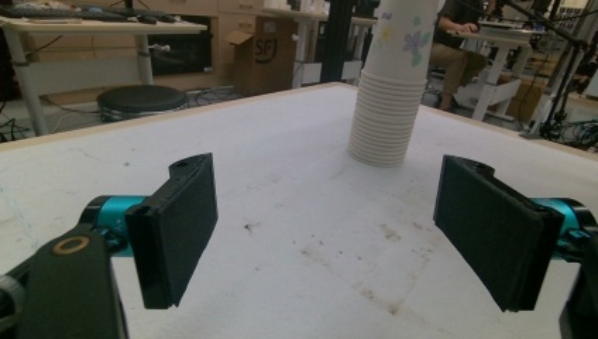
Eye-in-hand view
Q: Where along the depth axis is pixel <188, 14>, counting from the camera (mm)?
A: 2543 mm
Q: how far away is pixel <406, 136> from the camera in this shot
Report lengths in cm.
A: 35.3 cm
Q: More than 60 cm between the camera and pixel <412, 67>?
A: No
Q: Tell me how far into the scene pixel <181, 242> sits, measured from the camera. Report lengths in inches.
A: 2.8 in
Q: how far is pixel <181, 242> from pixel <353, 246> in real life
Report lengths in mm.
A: 183 mm
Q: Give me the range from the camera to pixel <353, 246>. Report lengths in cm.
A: 23.4 cm
